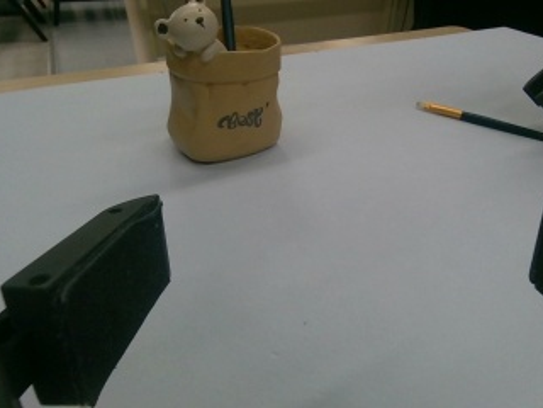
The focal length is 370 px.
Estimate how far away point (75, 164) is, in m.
0.260
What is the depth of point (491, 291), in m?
0.190
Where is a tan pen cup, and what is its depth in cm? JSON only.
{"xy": [224, 116], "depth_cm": 24.4}
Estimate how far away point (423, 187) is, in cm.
26.0
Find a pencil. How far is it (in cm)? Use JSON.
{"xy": [428, 106], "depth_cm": 35.6}
